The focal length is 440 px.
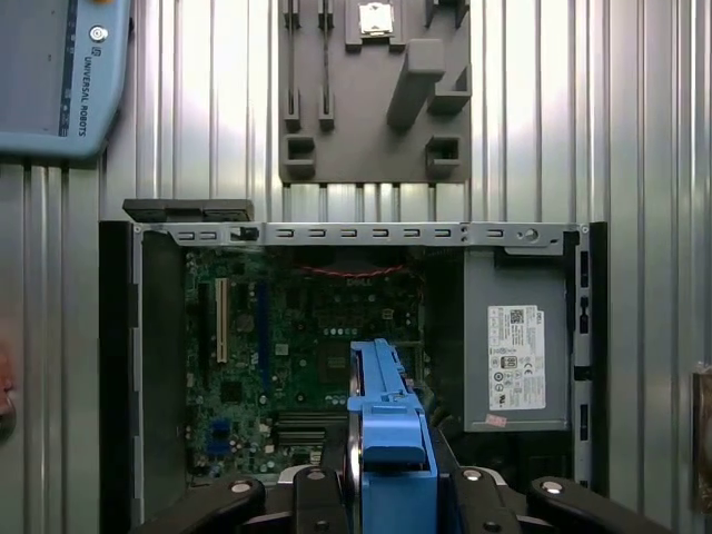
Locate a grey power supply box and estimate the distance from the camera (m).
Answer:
(517, 356), 0.327 m

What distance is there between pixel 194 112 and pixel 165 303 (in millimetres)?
224

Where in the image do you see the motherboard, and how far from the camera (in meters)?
(302, 346), 0.462 meters

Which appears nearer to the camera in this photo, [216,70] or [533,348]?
[533,348]

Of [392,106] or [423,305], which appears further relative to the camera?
[423,305]

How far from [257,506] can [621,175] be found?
538 mm

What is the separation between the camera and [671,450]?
1.629 feet

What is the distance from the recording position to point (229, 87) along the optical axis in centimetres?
48.0

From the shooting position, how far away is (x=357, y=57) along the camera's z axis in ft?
1.559

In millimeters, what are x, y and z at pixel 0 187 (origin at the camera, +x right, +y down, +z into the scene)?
(-382, -92, 467)

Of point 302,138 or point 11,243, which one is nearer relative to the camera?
point 302,138

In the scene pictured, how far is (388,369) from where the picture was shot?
0.653ft

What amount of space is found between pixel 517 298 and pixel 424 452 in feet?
0.753

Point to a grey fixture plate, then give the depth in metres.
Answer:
[367, 100], 0.476 metres

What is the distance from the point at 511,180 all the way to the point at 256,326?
321 mm

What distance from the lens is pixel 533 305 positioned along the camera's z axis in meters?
0.328

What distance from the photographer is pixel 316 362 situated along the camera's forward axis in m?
0.463

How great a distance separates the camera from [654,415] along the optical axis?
0.496m

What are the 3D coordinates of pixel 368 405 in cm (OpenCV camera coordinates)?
(0.4, 4.3, 14.4)

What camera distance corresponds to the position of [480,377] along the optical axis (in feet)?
1.072
